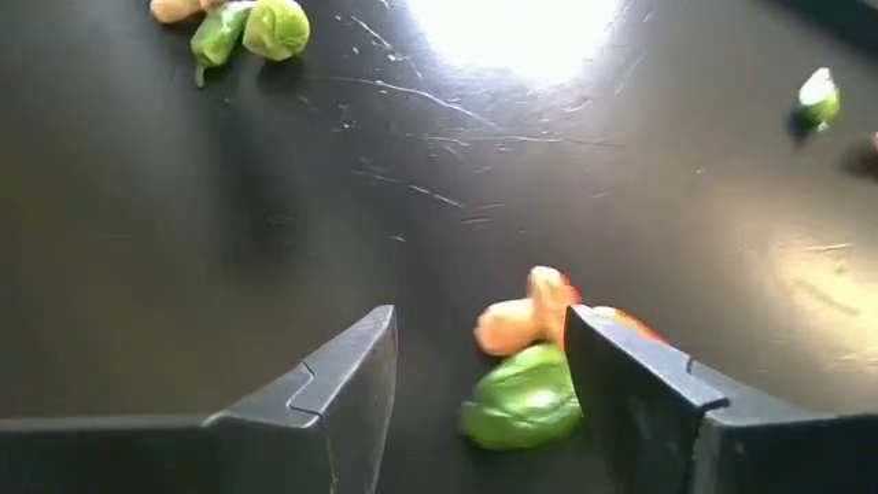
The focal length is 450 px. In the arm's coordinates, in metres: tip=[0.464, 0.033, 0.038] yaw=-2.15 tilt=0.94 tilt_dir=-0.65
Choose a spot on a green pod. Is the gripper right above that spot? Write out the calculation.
Green pod: pixel (519, 412)
Where the gripper would land: (467, 378)
Offset right in the picture ≈ 0.011 m
Offset up in the picture ≈ -0.015 m
Picture right, in the arm's axes = (cos(yaw), sin(yaw)) = (cos(-2.15), sin(-2.15)) = (-0.547, -0.837)
Picture up, in the arm's axes = (-sin(yaw), cos(yaw)) = (0.837, -0.547)
Move = offset right · picture right + offset up · picture up = 0.011 · (-0.547, -0.837) + (-0.015) · (0.837, -0.547) = (-0.019, -0.001) m
Target = tip + move = (0.464, 0.033) + (-0.019, -0.001) = (0.445, 0.032) m
Distance to move = √((-0.019)² + (-0.001)²) = 0.019 m
Lined up (within 0.02 m)? 0.019 < 0.02, so yes
